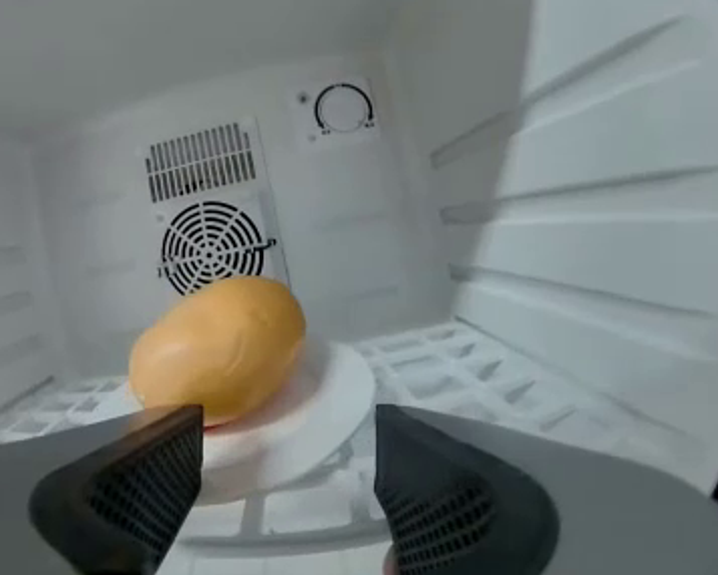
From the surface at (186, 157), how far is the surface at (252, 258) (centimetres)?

10 centimetres

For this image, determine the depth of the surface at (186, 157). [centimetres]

19 centimetres

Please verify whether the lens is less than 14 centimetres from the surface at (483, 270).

No

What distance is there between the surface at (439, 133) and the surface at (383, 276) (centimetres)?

11 centimetres

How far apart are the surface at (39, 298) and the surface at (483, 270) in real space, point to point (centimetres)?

35 centimetres

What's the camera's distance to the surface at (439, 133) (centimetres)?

19 centimetres

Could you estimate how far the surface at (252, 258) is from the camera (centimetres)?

22 centimetres

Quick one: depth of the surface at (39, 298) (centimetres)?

17 centimetres

